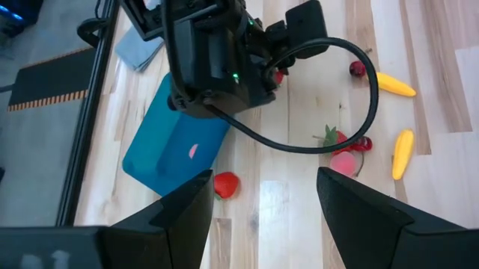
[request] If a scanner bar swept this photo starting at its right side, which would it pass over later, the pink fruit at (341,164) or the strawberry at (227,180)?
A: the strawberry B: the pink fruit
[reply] A
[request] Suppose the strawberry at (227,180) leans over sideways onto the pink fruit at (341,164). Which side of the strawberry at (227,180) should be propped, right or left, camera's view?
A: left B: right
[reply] B
